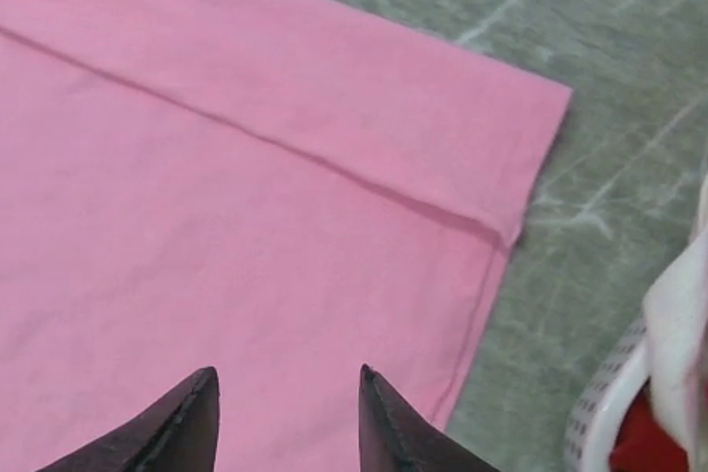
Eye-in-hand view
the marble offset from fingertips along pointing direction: 27.0 cm
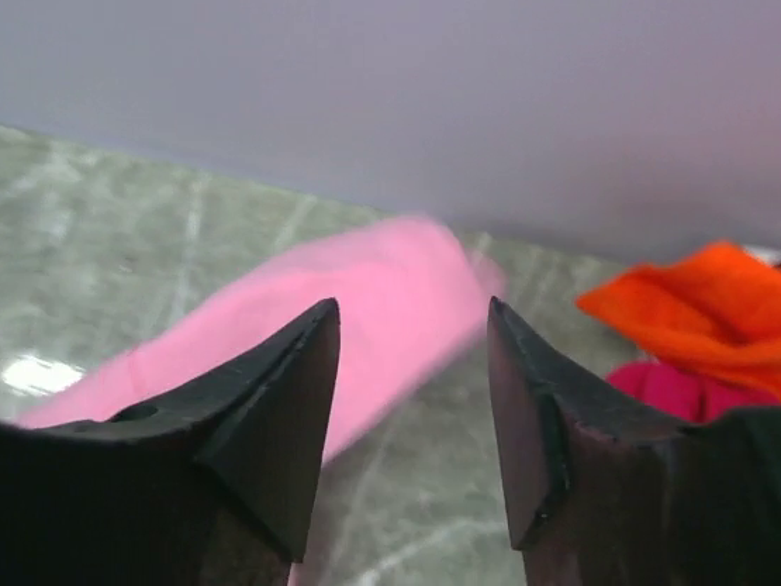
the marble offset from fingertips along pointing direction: 19.0 cm
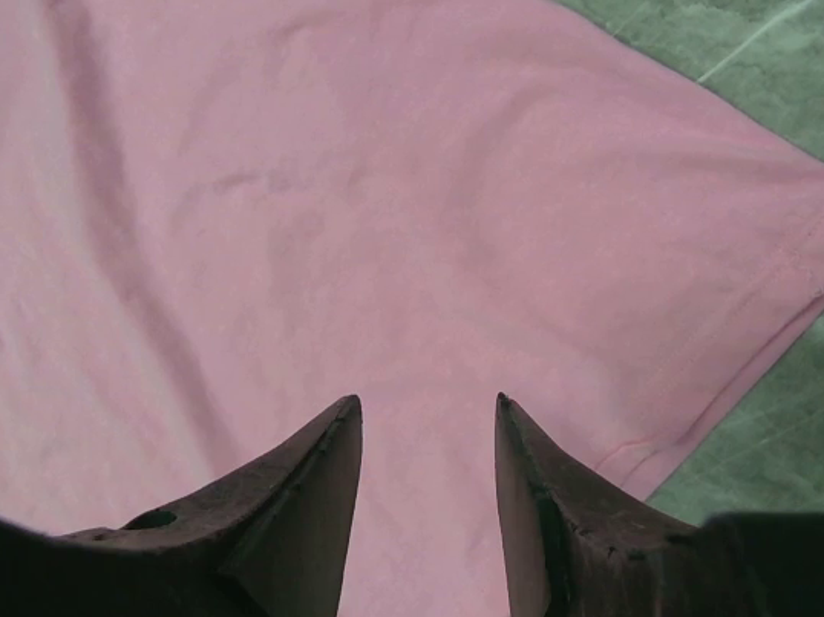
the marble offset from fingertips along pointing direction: 12.1 cm
